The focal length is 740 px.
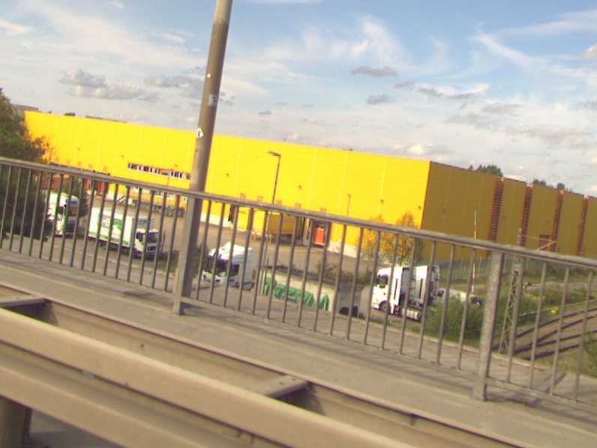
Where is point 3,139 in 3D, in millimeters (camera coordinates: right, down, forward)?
(-15669, -4312, 38504)

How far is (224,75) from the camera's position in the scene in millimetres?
6458

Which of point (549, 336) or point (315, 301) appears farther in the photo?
point (549, 336)

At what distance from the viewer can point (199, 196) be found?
5964 mm

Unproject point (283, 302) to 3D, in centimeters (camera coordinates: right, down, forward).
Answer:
(-108, 491, 4902)

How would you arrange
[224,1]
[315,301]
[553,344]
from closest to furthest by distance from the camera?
[224,1], [315,301], [553,344]

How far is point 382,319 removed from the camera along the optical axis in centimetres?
5073

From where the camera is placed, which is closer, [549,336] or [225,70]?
[225,70]

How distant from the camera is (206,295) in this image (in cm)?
5192

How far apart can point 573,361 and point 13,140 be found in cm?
3864

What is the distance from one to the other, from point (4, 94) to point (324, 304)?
22.7m

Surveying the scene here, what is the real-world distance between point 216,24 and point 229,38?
6.3 inches

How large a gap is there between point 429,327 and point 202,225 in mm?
50028

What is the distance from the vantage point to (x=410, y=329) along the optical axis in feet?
181

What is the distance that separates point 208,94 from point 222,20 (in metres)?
0.62

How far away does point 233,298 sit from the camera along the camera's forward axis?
48.0 metres

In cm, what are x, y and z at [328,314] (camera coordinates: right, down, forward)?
(178, 535, 4690)

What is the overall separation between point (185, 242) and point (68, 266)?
83.0 inches

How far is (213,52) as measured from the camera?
627 centimetres

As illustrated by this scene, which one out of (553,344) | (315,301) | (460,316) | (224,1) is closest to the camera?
(224,1)

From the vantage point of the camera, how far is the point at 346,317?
4775 cm

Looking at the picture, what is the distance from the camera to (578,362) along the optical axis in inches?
2023

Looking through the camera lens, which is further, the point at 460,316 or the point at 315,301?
the point at 460,316
